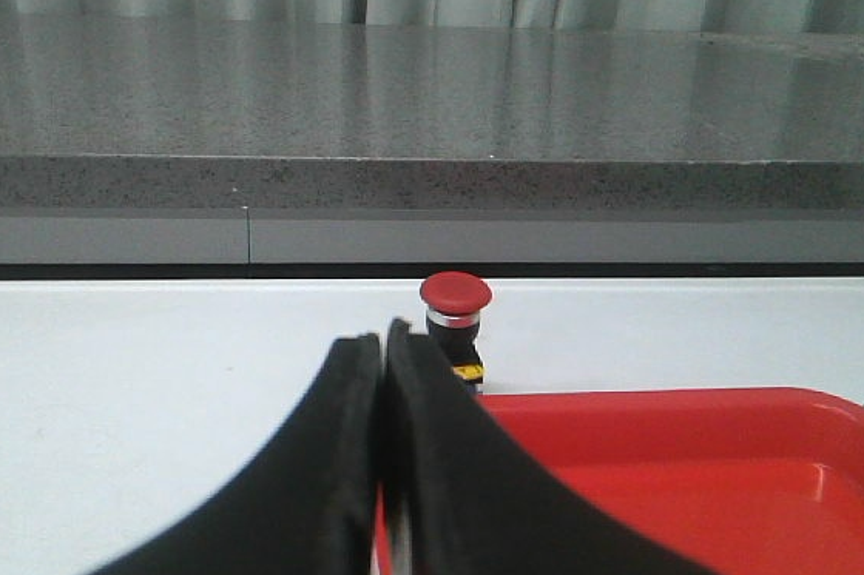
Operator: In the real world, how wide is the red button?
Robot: 4 centimeters.
